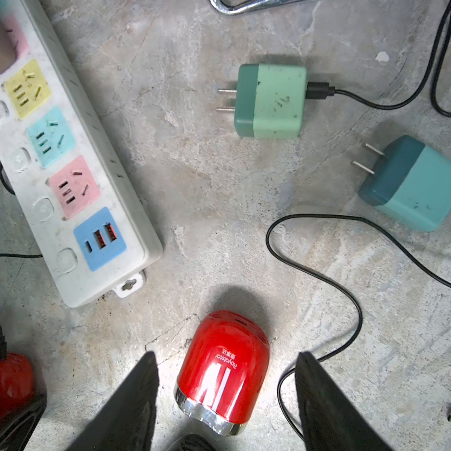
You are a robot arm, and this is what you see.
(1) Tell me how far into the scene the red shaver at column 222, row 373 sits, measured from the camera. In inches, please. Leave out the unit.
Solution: 6.6
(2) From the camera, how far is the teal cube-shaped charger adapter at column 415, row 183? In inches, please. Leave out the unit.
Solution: 6.1
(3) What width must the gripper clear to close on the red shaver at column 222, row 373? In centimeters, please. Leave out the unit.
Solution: 5.5
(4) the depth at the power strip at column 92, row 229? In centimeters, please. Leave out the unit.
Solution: 18.7
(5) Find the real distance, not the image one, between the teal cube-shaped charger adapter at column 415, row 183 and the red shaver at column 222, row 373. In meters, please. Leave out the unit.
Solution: 0.166
